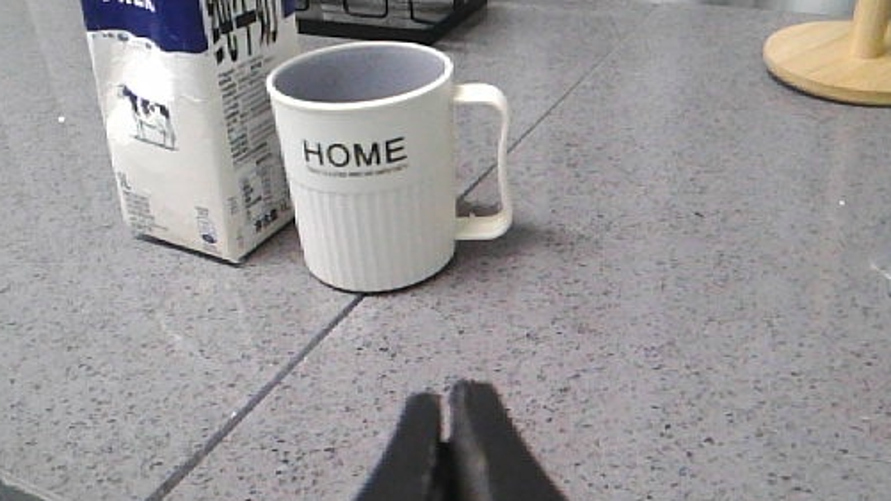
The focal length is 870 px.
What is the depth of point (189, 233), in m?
0.434
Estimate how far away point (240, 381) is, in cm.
35.8
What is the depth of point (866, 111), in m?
0.548
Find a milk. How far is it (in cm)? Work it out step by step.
Position in the image: (180, 32)
Endpoints: (89, 47), (295, 23)
Apparent span = sqrt((295 - 89)^2 + (47 - 23)^2) = 207 px
Actual span: about 9.4 cm
Distance = focal length * actual span / apparent span = 870 * 9.4 / 207 = 39.5 cm
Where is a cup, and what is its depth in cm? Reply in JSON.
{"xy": [376, 164], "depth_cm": 36.9}
